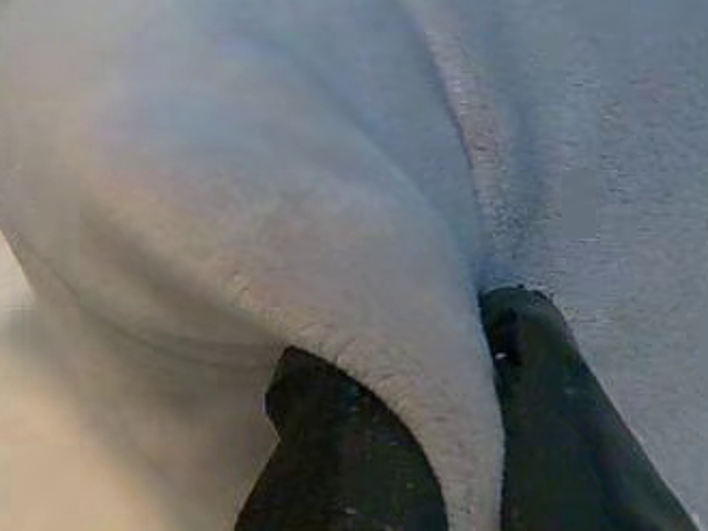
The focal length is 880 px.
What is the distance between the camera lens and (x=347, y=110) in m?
0.089

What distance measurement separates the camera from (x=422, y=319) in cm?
7.0

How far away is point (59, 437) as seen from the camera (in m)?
0.338

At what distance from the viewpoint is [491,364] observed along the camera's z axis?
0.235 ft

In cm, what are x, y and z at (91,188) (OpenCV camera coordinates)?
(-2.7, -0.8, 9.0)

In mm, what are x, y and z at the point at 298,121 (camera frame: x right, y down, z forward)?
(-5, -13, 84)

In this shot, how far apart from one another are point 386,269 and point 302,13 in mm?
40

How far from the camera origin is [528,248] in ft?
0.343

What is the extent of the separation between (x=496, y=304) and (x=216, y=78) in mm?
36

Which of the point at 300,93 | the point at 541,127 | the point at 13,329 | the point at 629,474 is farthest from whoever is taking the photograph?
the point at 13,329

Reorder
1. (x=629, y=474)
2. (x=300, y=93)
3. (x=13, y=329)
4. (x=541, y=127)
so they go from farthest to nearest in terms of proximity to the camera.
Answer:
1. (x=13, y=329)
2. (x=541, y=127)
3. (x=300, y=93)
4. (x=629, y=474)

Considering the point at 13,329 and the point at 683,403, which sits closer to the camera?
the point at 683,403

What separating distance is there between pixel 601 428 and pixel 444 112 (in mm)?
46

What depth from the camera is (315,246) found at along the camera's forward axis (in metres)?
0.072

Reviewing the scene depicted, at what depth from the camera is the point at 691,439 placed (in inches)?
4.06

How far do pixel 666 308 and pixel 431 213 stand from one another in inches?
1.73

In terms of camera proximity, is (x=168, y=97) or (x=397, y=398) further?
(x=168, y=97)

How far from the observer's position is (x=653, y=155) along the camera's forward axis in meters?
0.114

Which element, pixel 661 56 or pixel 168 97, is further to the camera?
pixel 661 56

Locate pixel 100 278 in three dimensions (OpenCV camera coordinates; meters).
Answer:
(-0.028, 0.002, 0.097)

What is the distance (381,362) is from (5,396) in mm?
325

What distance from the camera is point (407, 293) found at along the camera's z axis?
0.071 metres
